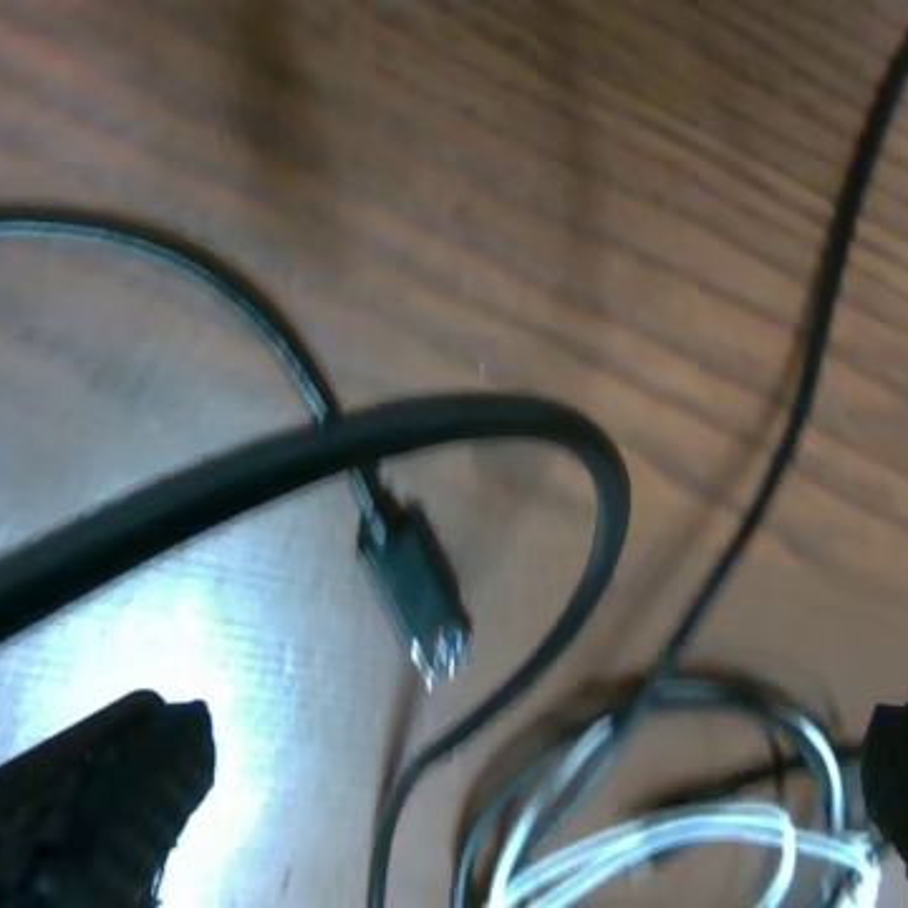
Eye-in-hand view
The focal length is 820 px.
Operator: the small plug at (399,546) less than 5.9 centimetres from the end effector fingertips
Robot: No.
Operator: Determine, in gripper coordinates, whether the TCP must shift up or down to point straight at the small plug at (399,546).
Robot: Down.
